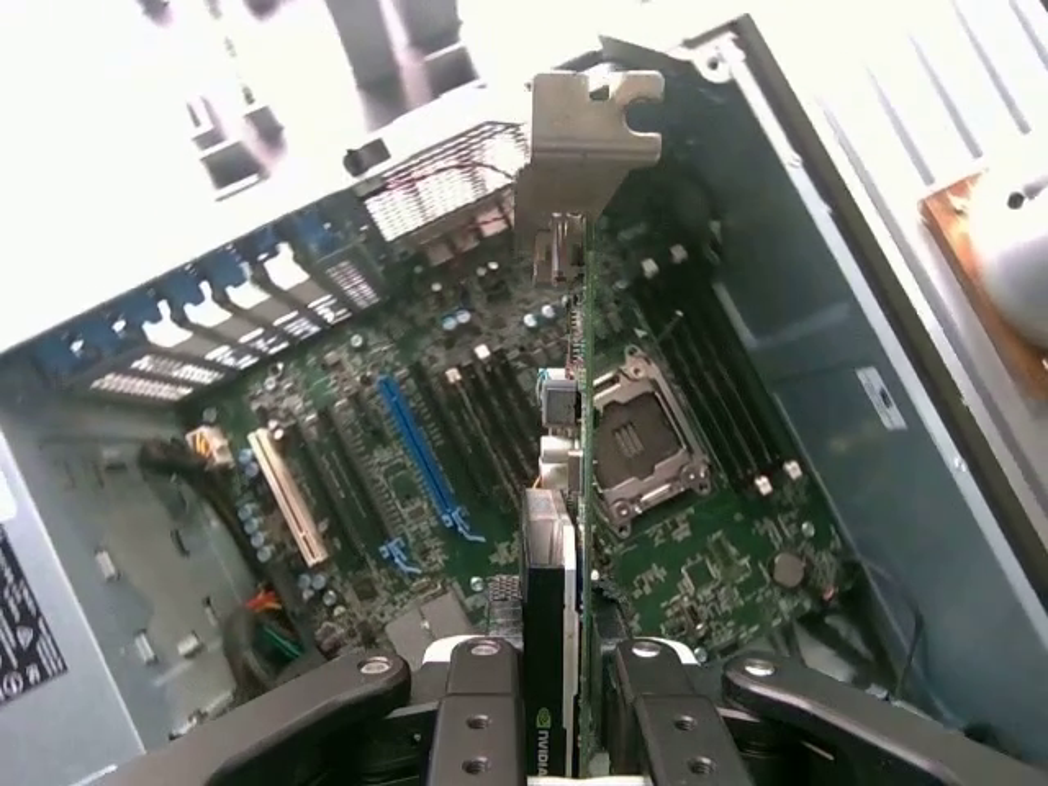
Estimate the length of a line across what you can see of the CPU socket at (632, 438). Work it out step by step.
Actual span ≈ 8.2 cm
Endpoints: (601, 379), (664, 499)
Span in the image = √((664 - 601)² + (499 - 379)²) = 136 px
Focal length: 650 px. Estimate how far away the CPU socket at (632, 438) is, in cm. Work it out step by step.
Distance = focal length × actual span / span in the image = 650 × 8.2 / 136 = 39.2 cm
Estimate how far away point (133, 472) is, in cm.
31.7
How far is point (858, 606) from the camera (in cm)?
39.9
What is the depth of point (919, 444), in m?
0.273
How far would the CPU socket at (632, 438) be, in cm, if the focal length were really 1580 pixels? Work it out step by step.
Distance = focal length × actual span / span in the image = 1580 × 8.2 / 136 = 95.3 cm
